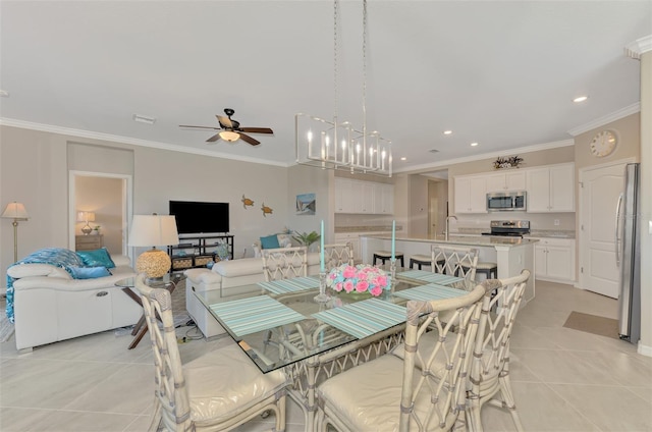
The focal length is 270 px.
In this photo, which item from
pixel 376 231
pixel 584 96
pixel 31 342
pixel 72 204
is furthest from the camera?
pixel 376 231

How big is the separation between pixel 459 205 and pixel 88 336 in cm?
674

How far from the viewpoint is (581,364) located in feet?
7.39

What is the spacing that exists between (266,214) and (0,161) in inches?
176

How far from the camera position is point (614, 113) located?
3727mm

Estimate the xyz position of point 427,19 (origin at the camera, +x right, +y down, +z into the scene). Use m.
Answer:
(0.74, -1.43, 1.97)

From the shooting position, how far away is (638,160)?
353cm

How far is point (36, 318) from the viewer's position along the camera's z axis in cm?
242

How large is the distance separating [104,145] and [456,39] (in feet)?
18.7

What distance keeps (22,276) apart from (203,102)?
249cm

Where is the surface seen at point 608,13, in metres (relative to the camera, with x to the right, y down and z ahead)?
(2.02, -1.44, 1.94)

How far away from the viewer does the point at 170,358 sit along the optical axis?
105 centimetres

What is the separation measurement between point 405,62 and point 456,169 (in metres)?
4.63

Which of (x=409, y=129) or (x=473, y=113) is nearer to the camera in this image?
(x=473, y=113)

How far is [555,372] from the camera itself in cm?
213

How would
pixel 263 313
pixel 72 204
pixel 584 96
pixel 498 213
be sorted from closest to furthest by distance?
pixel 263 313 < pixel 584 96 < pixel 72 204 < pixel 498 213

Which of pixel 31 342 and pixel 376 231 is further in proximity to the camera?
pixel 376 231

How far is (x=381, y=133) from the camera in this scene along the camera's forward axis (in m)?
4.61

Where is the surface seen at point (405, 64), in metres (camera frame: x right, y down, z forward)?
(0.75, -1.42, 2.54)

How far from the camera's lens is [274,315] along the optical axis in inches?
59.2

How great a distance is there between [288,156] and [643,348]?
607cm

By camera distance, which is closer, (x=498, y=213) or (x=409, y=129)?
(x=409, y=129)

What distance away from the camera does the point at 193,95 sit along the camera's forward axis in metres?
3.19
